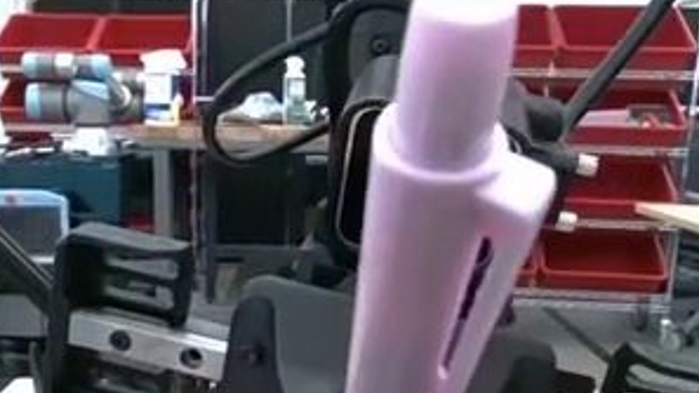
Q: i need the depth for the surface at <290, 229>
Measure in m. Number only.
A: 3.54
Q: Give me the direct distance from the surface at <92, 300> to the surface at <290, 229>. Measure in m. Number only.
A: 3.35
Q: Tell me how far into the scene the surface at <15, 215> sits, measured from the camera. Measure in m. Number only.
A: 2.23
Q: depth from camera for the surface at <584, 269>
Measure in m. Number only.
A: 3.56
Q: How much further away from here is the surface at <641, 151> than the surface at <92, 300> in m? Number only.
A: 3.27
